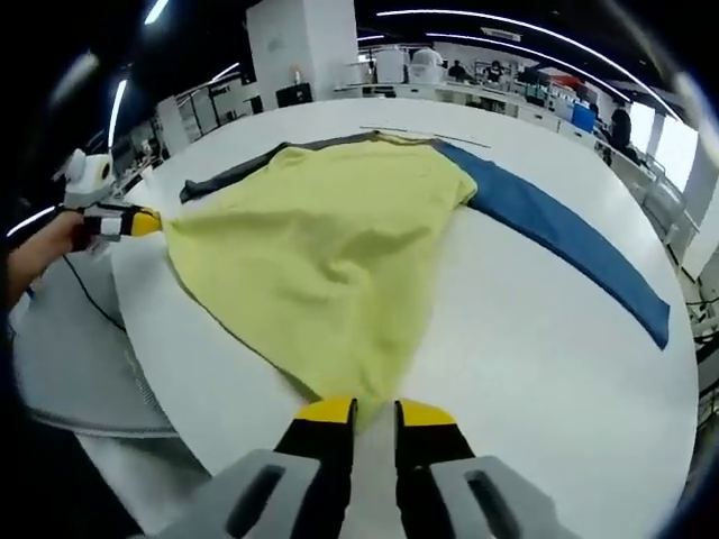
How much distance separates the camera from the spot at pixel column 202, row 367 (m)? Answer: around 0.14 m
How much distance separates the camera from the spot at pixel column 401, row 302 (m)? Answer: around 0.15 m
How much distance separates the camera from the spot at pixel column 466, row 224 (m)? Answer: around 0.20 m
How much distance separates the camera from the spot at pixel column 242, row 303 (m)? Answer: around 0.17 m
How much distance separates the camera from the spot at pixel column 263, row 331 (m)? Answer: around 0.15 m
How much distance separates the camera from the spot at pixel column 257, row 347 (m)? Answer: around 0.15 m
